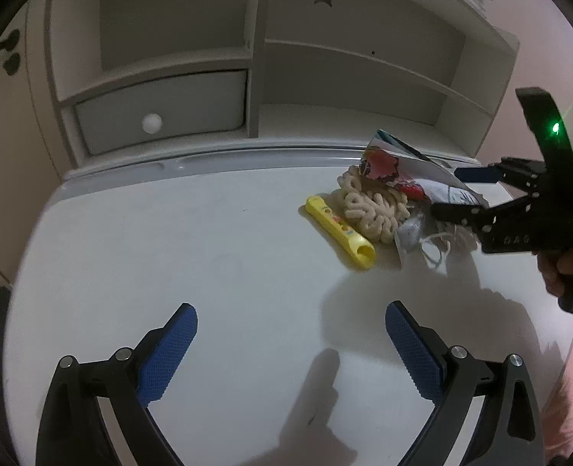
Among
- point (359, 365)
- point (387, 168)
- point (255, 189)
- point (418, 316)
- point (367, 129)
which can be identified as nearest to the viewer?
point (359, 365)

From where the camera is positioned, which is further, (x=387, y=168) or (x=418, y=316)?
(x=387, y=168)

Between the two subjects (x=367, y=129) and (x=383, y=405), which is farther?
(x=367, y=129)

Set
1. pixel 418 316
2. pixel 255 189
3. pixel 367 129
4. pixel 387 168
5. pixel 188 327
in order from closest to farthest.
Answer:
pixel 188 327
pixel 418 316
pixel 387 168
pixel 255 189
pixel 367 129

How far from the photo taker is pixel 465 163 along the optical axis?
35.9cm

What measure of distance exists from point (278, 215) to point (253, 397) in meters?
0.14

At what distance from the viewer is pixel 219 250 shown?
165 millimetres

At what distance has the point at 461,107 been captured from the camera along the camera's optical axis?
381mm

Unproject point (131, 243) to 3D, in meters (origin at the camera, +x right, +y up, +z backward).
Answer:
(-0.125, -0.008, -0.159)

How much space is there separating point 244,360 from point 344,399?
0.205 ft

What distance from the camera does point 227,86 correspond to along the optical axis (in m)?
0.23

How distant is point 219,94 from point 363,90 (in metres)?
0.30

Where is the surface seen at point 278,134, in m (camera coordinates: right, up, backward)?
(-0.011, 0.129, -0.290)

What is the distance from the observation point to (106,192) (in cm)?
19.3

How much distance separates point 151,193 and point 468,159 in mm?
561

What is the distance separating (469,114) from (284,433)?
2.072 ft

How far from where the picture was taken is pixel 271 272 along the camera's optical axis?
159mm

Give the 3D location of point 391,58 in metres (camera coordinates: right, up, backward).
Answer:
(0.208, 0.348, -0.337)

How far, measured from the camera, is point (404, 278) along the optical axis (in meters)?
0.17

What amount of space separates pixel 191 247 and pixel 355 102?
0.42m

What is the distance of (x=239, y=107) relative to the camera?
10.19 inches

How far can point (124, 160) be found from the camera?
0.23m

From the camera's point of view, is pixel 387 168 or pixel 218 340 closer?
pixel 218 340
